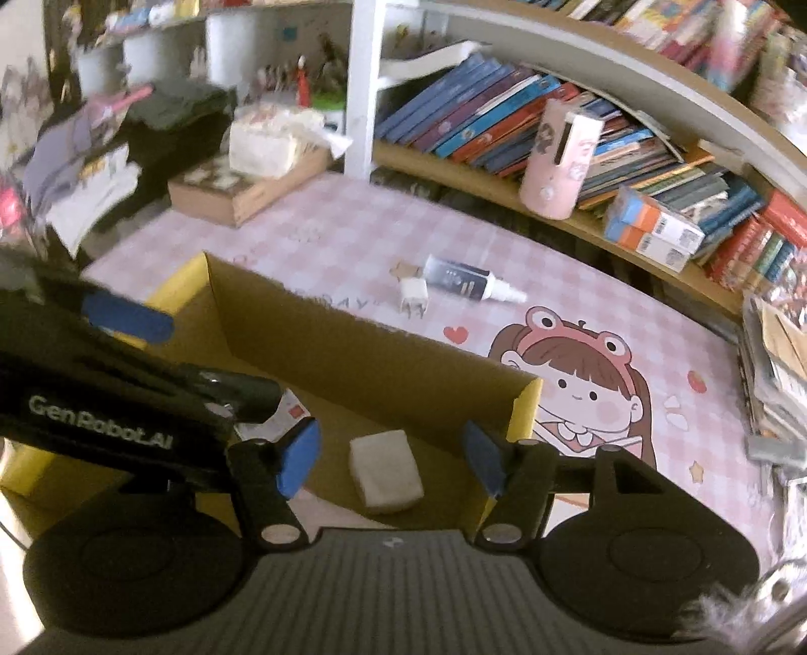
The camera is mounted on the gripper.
More than 0.06 m wide: is that true of the white block at <385, 474>?
nope
